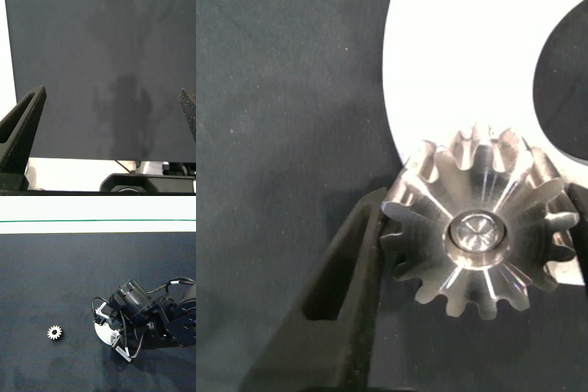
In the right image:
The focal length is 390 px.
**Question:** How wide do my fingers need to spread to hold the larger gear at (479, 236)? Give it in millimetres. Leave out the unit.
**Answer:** 47

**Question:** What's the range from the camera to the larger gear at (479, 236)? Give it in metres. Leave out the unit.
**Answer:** 0.100

